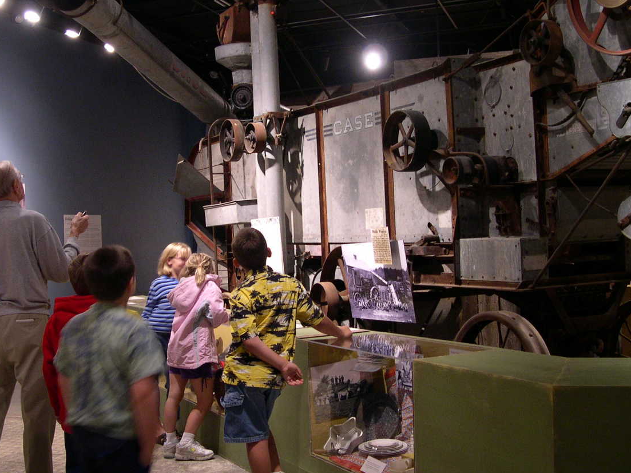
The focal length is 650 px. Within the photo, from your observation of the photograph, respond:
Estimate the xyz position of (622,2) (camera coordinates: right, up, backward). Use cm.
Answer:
(168, 128, -363)

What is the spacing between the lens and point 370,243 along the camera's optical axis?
19.5ft

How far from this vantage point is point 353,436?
378cm

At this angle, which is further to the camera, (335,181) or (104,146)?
(104,146)

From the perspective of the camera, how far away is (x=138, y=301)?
661cm

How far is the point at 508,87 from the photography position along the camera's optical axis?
16.5 ft

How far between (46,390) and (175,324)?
1.26 metres

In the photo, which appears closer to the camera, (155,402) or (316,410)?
(155,402)

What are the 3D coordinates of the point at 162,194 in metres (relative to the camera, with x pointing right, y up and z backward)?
(-2.62, 0.72, -11.09)

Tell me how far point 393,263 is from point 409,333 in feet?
3.71

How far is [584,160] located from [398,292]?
1.88 metres

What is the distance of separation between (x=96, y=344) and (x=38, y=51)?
304 inches

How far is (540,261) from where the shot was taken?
467 centimetres

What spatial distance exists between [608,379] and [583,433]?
224 millimetres

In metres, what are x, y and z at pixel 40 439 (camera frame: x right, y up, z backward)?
(-1.51, -1.12, -3.55)

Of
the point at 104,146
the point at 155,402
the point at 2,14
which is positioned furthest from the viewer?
the point at 104,146

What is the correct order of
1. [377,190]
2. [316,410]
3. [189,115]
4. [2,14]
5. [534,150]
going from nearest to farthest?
1. [316,410]
2. [534,150]
3. [377,190]
4. [2,14]
5. [189,115]

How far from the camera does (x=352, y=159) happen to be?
668cm

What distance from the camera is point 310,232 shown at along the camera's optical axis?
293 inches

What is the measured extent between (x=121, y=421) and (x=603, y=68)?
358cm

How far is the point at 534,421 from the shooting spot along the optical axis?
7.73 feet

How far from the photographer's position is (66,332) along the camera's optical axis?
8.10 ft

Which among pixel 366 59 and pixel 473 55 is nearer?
pixel 473 55
